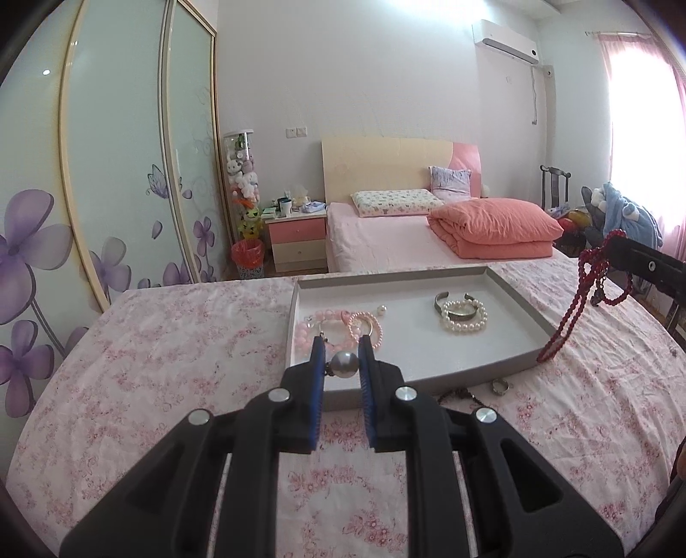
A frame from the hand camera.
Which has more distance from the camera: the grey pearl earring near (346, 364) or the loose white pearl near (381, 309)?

The loose white pearl

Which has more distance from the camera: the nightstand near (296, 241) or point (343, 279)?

The nightstand near (296, 241)

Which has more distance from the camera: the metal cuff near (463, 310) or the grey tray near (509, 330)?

The metal cuff

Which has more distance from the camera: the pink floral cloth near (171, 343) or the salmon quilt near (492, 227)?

The salmon quilt

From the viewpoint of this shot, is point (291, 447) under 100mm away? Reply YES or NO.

YES

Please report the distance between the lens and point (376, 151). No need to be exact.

About 80in

